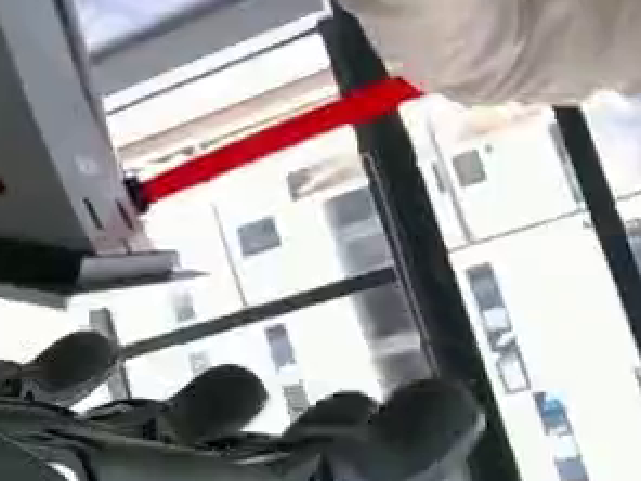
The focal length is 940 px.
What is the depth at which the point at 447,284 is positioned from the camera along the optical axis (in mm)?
4024

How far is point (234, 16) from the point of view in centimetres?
414.4

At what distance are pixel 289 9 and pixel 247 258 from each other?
1.159 m

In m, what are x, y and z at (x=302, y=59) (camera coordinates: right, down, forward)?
(-0.095, -0.839, 4.311)

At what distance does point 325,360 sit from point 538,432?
3.140 ft

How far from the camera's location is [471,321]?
4.004 meters

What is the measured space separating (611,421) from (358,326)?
1.101 m

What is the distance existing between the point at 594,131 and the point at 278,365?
1.714 m

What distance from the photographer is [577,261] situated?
154.33 inches

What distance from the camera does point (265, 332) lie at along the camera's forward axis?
14.367 feet

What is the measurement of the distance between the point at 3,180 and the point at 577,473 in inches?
124.77

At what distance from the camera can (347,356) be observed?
14.072 ft

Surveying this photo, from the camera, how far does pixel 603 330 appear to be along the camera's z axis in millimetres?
3887

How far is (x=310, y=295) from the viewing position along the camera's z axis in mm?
4318

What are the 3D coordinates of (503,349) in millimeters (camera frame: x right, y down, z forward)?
(730, 440, 3970)

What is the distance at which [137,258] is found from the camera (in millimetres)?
1300

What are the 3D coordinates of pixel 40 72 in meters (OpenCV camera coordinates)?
(-0.410, -0.245, 1.317)
